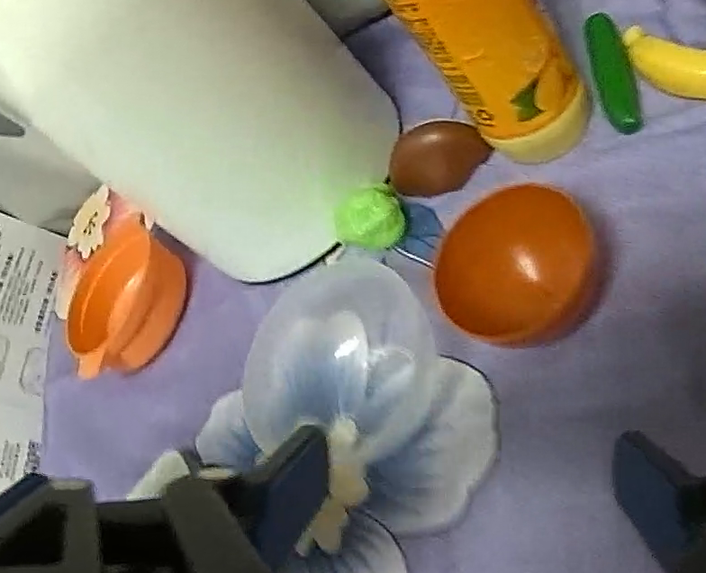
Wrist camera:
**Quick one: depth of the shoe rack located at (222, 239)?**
The camera can't see the shoe rack from here.

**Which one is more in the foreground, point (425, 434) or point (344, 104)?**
Point (425, 434) is in front.

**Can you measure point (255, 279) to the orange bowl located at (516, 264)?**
It's about 16.3 cm.

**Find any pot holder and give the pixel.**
I can't see the pot holder here.

